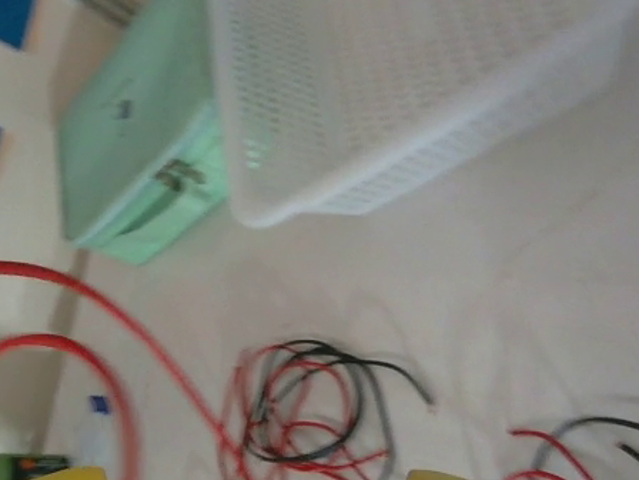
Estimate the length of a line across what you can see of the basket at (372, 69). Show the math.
Physical size ≈ 25.4 cm
Edges: (217, 89), (599, 89)
Apparent size = 599 - 217 = 382 px
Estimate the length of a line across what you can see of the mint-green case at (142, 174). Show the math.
Physical size ≈ 24.6 cm
Edges: (129, 27), (150, 256)
Apparent size = √((150 - 129)² + (256 - 27)²) = 230 px
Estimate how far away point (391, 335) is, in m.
0.397
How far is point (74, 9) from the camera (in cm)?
79.2
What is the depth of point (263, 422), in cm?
45.9
